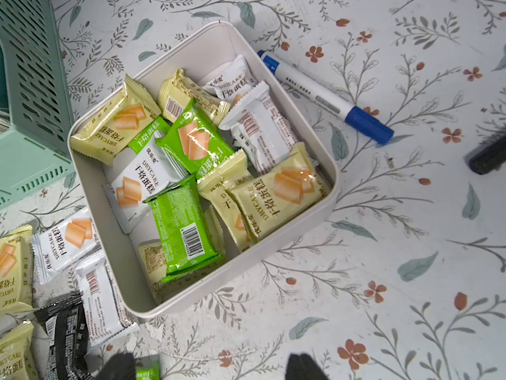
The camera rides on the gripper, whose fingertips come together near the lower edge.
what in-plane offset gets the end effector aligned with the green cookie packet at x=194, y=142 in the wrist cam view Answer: 0.8 inches left, then 0.1 inches up
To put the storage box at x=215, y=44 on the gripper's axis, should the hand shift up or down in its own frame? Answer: up
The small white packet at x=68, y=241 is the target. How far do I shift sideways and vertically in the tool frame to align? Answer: 5.8 inches left, then 3.6 inches down
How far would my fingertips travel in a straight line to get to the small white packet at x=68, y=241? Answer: 10.3 inches
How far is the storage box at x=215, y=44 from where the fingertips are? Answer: 10.8 inches
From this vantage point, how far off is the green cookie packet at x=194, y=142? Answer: 11.0 inches
